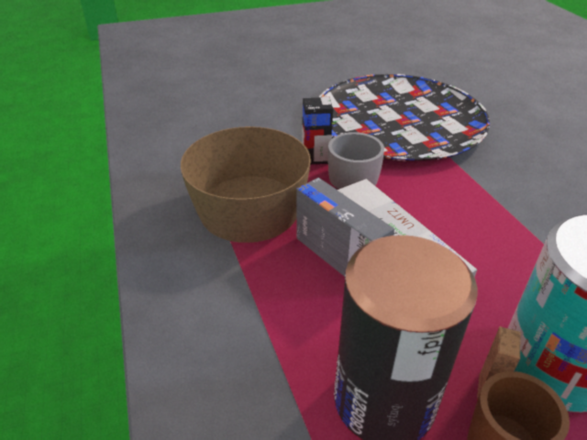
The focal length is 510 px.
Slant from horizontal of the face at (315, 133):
90 degrees
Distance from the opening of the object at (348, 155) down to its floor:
3.1 cm
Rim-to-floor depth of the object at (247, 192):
5.2 cm
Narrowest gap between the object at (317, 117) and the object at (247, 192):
3.4 cm
